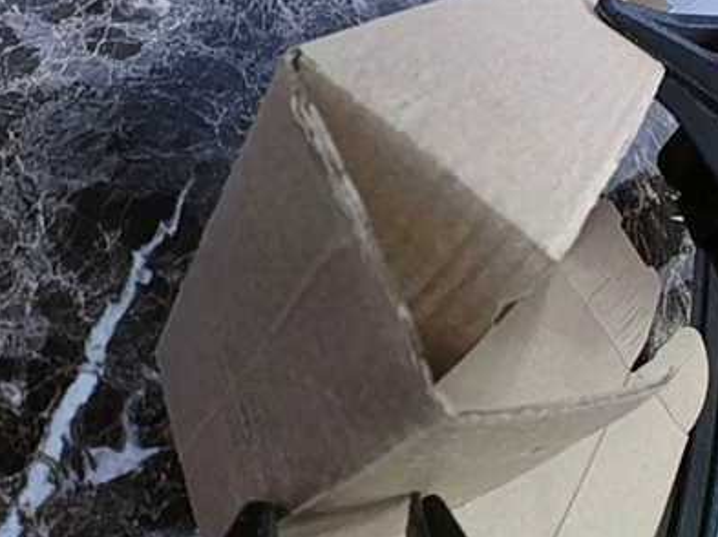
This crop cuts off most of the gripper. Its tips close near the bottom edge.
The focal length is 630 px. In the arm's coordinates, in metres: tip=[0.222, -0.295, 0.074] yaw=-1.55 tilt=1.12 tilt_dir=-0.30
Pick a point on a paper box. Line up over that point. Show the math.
Paper box: pixel (437, 145)
Going straight down, the gripper lands at: (333, 526)
Error right in the image: about -0.011 m, after correcting for the viewing angle (in raw pixels, the point is right of the landing spot)
Error up in the image: about 0.045 m
Image right, in the arm's axes = (cos(yaw), sin(yaw)) = (cos(-1.55), sin(-1.55)) = (0.021, -1.000)
Image up, in the arm's axes = (-sin(yaw), cos(yaw)) = (1.000, 0.021)
Move = error right * image right + error up * image up = -0.011 * (0.021, -1.000) + 0.045 * (1.000, 0.021) = (0.045, 0.012) m
Goal = tip + move = (0.222, -0.295) + (0.045, 0.012) = (0.267, -0.283) m
Length of the move = sqrt(0.045^2 + 0.012^2) = 0.047 m
Already lined up (within 0.02 m)? 0.047 >= 0.02, so no
